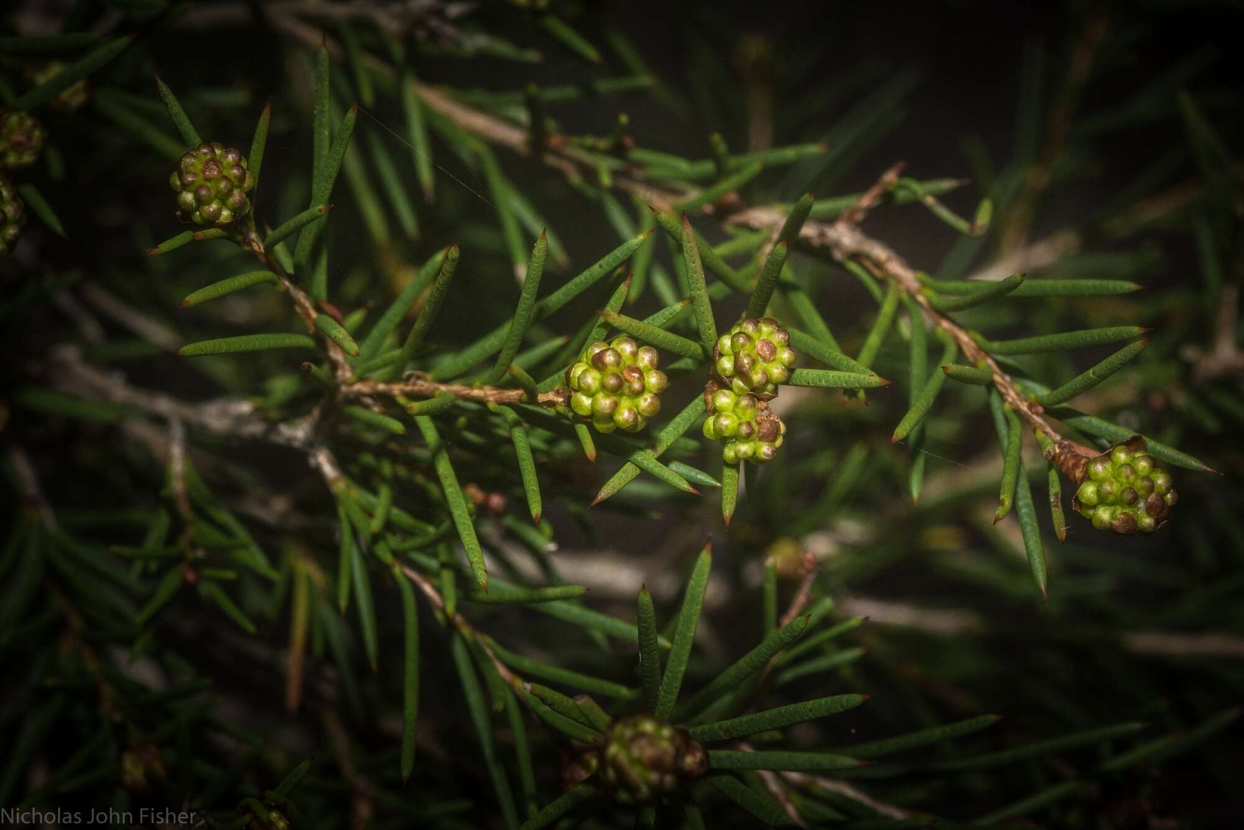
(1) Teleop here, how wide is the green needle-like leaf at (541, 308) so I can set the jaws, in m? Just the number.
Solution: 0.001
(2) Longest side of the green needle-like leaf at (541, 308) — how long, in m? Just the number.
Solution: 0.018
